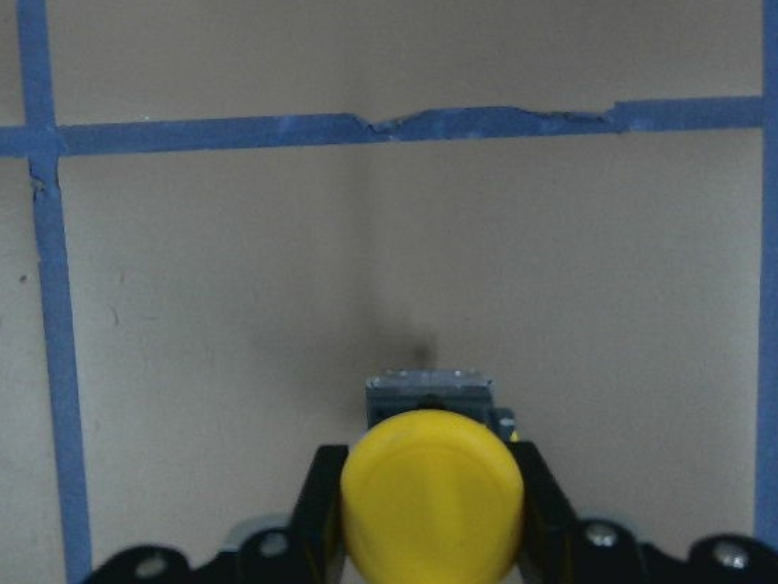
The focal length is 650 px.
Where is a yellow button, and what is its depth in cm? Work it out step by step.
Position in the image: (433, 489)
Opposite edges: (342, 497), (522, 497)
Apparent size = 522 - 342 = 180 px
Real size: about 3.8 cm
Depth = focal length * real size / apparent size = 650 * 3.8 / 180 = 13.7 cm
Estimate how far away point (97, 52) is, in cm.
21.2
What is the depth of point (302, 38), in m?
0.209
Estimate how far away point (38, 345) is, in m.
0.224
